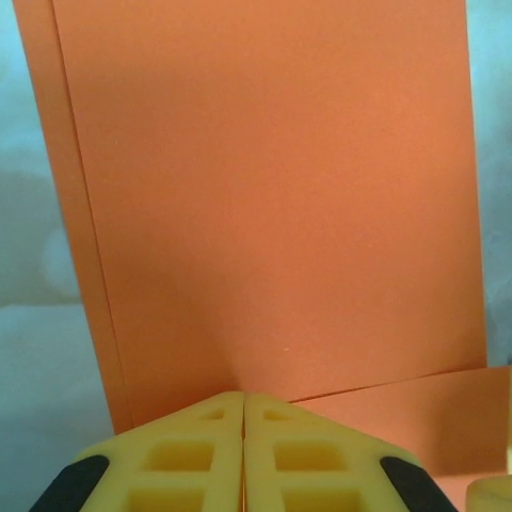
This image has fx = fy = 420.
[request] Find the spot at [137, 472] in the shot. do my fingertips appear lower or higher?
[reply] In the shot, the fingertips appear higher than the spot at [137, 472].
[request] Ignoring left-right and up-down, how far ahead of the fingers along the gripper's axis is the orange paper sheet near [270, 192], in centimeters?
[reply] The gripper's remaining advance to be level with the orange paper sheet near [270, 192] is 1.9 cm.
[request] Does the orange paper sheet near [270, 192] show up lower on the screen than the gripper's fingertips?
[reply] No.
